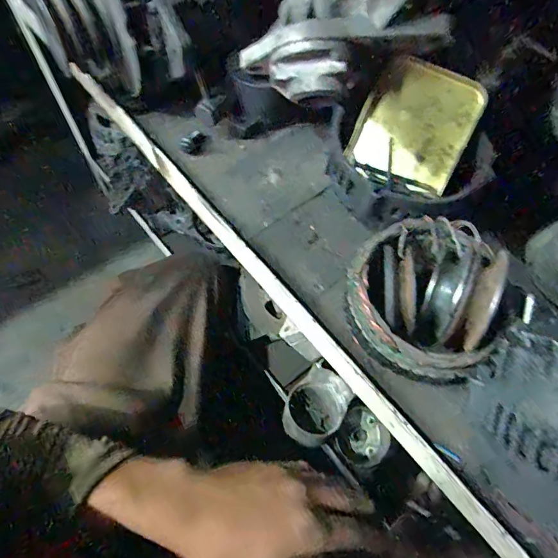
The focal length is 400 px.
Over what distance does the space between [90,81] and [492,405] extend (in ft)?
1.635

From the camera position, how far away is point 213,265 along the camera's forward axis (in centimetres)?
66.8

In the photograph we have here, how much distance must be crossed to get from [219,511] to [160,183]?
561 millimetres

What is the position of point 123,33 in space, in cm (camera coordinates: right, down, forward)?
(-15.3, -24.2, 39.7)

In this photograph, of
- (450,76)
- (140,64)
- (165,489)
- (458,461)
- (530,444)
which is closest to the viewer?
(530,444)

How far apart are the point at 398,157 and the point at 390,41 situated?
0.102m

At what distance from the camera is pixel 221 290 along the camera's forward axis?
67.4 cm

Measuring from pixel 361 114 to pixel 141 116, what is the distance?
0.815 ft

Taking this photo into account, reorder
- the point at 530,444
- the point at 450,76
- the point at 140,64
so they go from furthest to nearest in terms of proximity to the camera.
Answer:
1. the point at 140,64
2. the point at 450,76
3. the point at 530,444

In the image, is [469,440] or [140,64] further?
[140,64]

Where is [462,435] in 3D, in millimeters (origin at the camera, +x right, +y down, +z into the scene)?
(142, 121, 314)

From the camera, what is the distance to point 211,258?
0.664 meters

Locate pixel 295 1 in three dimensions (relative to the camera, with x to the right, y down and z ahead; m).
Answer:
(0.015, -0.239, 0.347)

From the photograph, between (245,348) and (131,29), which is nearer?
(131,29)

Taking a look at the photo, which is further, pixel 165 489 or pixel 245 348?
pixel 245 348

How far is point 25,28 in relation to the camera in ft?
2.039

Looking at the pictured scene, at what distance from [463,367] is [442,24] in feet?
0.899

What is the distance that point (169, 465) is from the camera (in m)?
0.295

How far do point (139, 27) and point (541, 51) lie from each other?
0.372 m

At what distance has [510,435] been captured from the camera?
23.3 centimetres

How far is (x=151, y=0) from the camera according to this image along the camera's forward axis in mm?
376

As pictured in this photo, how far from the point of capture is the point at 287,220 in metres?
0.416

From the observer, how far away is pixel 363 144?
39.2 centimetres
